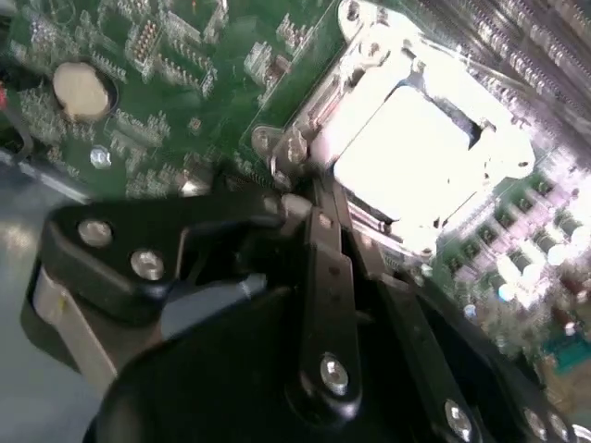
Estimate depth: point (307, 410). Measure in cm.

6.2 centimetres

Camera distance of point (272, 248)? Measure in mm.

114 millimetres

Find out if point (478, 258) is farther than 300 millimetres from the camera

nope

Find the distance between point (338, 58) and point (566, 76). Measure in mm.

86 millimetres

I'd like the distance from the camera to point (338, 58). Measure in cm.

13.2 centimetres

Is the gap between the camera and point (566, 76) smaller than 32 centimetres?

yep

